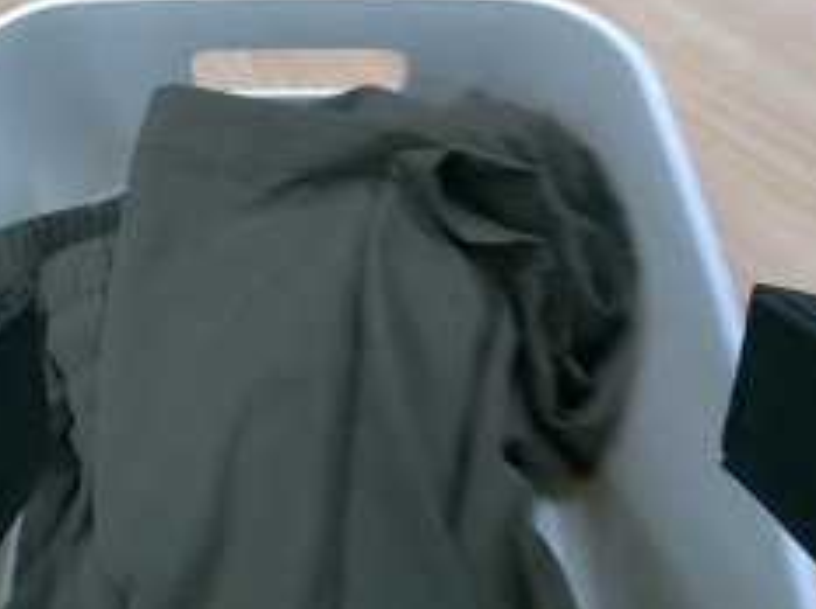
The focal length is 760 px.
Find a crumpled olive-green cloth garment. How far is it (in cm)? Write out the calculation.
Pixel: (316, 372)
Endpoints: (61, 386), (618, 386)
Apparent size = 618 - 61 = 557 px
Actual size ≈ 15.3 cm
Distance = focal length · actual size / apparent size = 760 · 15.3 / 557 = 20.9 cm
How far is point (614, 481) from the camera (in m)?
0.224
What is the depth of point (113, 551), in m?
0.177
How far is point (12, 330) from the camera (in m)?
0.082
